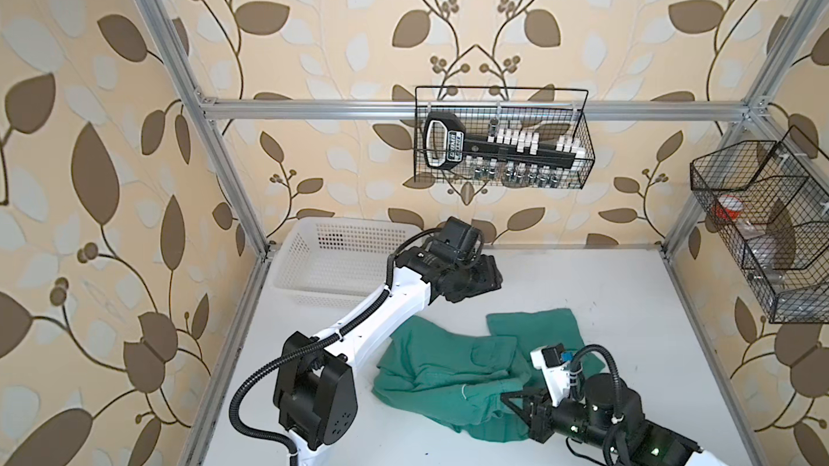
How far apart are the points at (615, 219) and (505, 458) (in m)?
0.722
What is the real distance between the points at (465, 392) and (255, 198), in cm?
78.8
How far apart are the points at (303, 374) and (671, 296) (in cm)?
98.7
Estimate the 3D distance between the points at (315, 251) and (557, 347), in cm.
77.0
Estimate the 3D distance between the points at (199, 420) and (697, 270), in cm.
130.9
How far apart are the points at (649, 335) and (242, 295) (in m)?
1.068
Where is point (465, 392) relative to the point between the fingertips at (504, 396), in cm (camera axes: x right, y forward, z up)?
-6.8, 0.6, 0.6
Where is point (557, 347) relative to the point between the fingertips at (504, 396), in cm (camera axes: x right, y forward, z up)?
6.9, -8.8, 9.7
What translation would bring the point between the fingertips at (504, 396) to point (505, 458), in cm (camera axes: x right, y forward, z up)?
2.1, 11.7, -15.5
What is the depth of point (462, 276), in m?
0.735
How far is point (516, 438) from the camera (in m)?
0.867
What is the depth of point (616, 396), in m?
0.542
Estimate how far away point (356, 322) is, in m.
0.542
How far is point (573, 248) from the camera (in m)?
1.238
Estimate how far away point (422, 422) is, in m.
0.912
